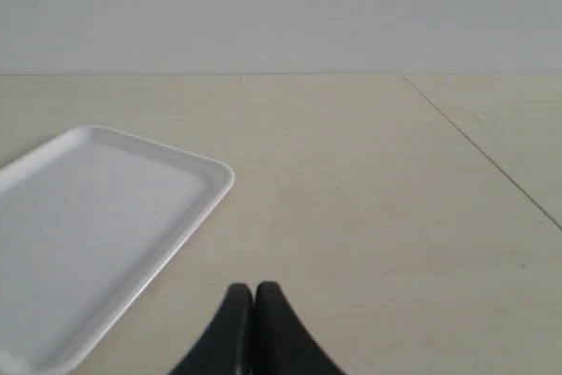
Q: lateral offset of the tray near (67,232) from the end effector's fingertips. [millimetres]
149 millimetres left.

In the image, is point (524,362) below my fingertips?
Yes.

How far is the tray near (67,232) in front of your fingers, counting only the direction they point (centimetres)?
About 23.9 centimetres.

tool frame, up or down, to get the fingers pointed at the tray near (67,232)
Down.

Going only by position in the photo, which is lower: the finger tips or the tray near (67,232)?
The finger tips.

